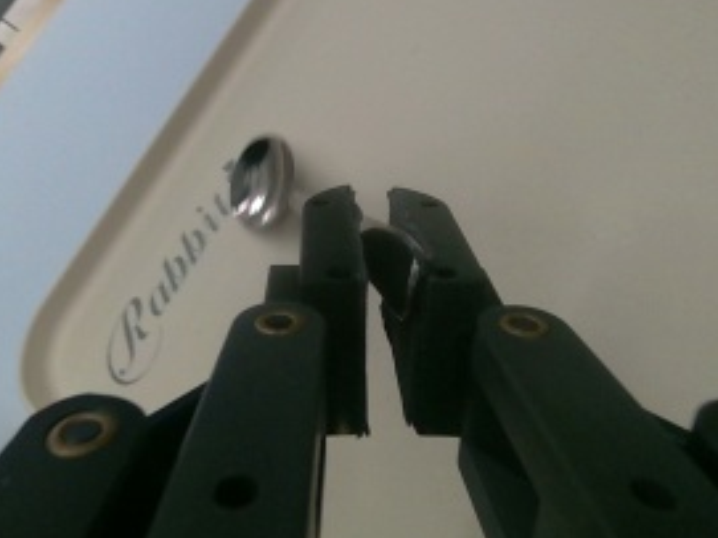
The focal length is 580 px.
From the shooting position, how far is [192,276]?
9.03 inches

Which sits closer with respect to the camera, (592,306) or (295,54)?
(592,306)

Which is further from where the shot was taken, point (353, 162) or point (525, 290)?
point (353, 162)

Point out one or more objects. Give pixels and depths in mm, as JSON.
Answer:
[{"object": "tray", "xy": [618, 133], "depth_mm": 174}]

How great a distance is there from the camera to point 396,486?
0.535 ft

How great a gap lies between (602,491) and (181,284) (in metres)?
0.202

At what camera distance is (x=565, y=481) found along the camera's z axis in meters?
0.056

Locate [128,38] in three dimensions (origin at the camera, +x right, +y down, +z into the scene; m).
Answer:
(-0.140, -0.140, 0.336)

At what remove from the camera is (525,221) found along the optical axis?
6.96 inches

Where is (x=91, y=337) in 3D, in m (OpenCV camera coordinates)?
(-0.115, 0.030, 0.242)

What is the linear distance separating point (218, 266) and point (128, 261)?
0.053 m

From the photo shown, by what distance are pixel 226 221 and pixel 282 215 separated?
0.091ft

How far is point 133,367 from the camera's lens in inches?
8.84

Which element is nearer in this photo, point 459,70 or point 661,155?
point 661,155

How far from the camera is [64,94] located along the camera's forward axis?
1.132ft

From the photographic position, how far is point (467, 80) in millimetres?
207

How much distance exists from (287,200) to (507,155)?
84 millimetres

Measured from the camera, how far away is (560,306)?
0.163 m
